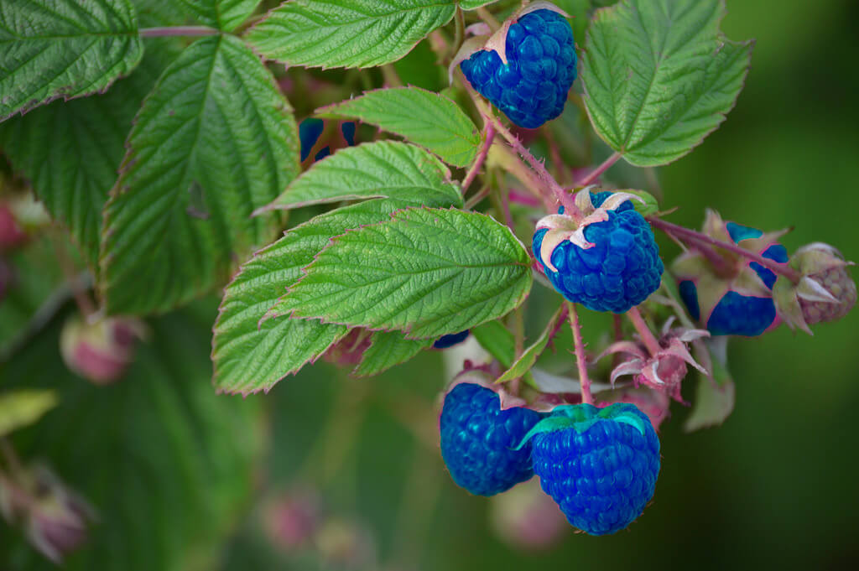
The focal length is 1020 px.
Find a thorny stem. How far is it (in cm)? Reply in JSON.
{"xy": [724, 246], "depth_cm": 16.1}
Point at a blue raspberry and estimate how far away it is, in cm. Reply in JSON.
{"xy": [598, 464], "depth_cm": 15.0}
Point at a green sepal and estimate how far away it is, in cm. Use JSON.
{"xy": [585, 418], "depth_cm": 15.4}
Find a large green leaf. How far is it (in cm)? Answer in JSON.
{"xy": [195, 179], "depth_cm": 18.1}
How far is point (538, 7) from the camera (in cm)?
15.5
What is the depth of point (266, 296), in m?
0.160
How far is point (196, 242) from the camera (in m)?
0.187
